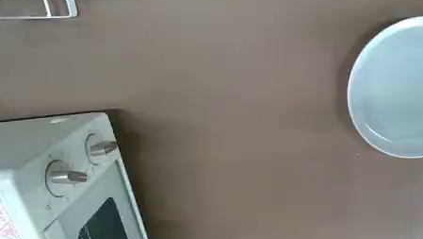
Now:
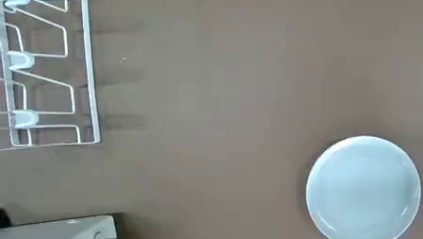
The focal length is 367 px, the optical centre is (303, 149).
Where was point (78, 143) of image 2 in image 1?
[48, 16]
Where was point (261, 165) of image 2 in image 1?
[291, 52]
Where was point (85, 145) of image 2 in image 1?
[57, 20]
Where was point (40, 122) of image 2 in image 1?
out of view
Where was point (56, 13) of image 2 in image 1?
out of view
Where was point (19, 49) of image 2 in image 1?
out of view
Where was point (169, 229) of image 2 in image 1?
[177, 129]
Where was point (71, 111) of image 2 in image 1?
out of view
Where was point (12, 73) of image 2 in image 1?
out of view
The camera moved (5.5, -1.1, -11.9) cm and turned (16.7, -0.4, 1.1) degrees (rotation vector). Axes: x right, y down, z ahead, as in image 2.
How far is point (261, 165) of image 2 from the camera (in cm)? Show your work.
In image 1: (291, 52)
Lens distortion: small
Without the rotation = (291, 52) rotated by (-16.7, 0.4, -1.1) degrees = (293, 161)
Disparity in x = 293 − 261 = 32 px
Pixels from centre = 293 − 303 = -10 px
Depth = (focal length × move right − pixels from centre × move ahead) / disparity = (367 × 5.5 − (-10) × (-11.9)) / 32 = (2018.5 − 119) / 32 = 1899.5 / 32 = 59.4 cm
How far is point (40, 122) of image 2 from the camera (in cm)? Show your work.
In image 1: out of view, so can't triangulate
Estimated depth ≈ 58.6 cm
